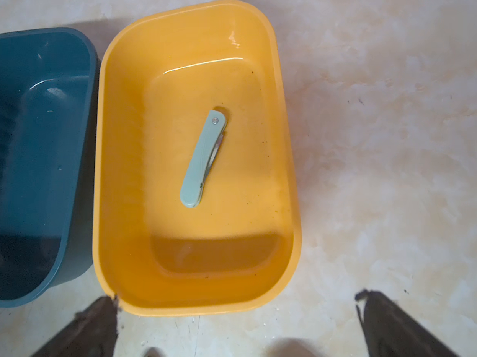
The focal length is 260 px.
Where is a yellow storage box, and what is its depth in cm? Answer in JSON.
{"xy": [122, 143], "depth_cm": 25.6}
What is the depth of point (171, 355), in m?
0.24
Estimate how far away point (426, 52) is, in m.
0.27
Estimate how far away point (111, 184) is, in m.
0.24
